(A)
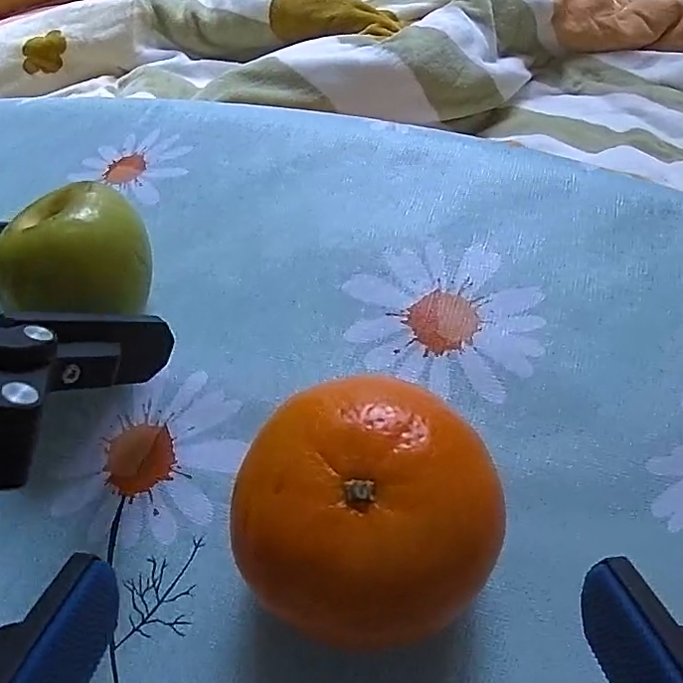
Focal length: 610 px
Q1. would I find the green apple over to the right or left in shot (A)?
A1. Left.

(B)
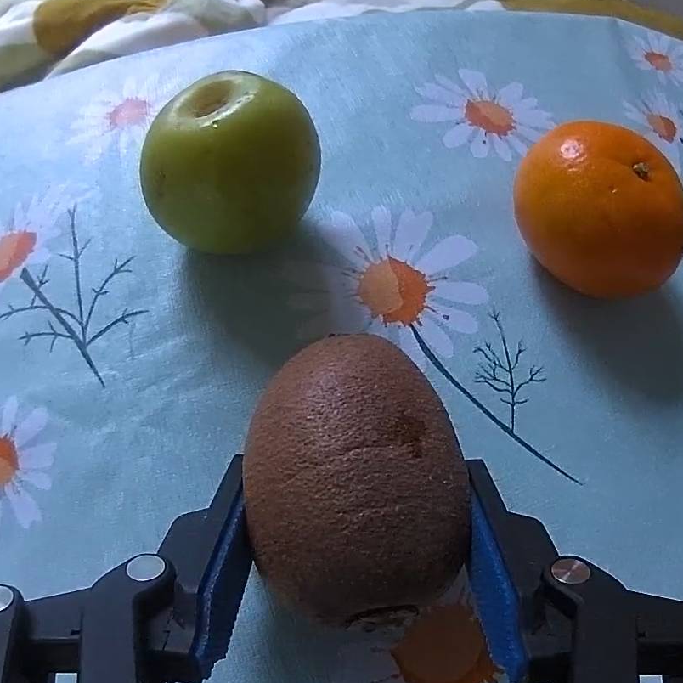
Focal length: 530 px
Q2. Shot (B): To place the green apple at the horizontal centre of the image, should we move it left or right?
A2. Right.

